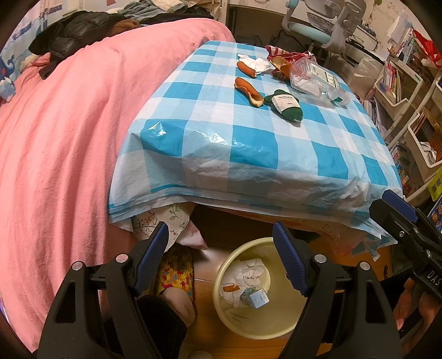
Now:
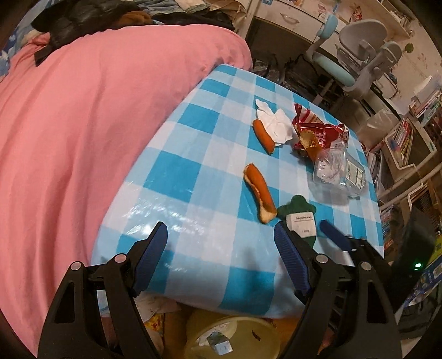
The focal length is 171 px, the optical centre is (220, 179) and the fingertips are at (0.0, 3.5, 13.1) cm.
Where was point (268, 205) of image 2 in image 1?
[256, 95]
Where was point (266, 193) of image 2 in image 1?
[253, 89]
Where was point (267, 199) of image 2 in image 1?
[254, 92]
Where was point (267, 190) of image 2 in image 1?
[253, 88]
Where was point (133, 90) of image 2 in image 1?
[146, 58]
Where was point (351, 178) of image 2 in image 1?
[320, 76]
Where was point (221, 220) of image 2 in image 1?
[221, 105]
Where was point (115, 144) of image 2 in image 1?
[139, 84]
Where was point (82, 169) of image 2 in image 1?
[117, 94]
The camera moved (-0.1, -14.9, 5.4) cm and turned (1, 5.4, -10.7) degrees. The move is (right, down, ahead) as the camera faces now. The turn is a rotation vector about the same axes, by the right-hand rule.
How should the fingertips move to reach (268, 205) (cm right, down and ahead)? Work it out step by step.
In image 1: (256, 95)
Lens distortion: too large to triangulate
Depth by eye: about 19.4 cm
Right of the camera: about 5.7 cm
Down from the camera: about 3.0 cm
Offset = (right, down, depth) - fingertips = (5.7, 3.0, 19.4) - (0.0, 3.5, 13.1) = (5.7, -0.5, 6.3) cm
Between the fingers? no
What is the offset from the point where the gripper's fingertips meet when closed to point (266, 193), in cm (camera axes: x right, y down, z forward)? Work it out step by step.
In image 1: (253, 89)
Lens distortion: too large to triangulate
Depth by eye: about 19.8 cm
Right of the camera: about 5.5 cm
Down from the camera: about 1.6 cm
Offset = (right, down, depth) - fingertips = (5.5, 1.6, 19.8) - (0.0, 3.5, 13.1) = (5.5, -1.9, 6.7) cm
Between the fingers? no
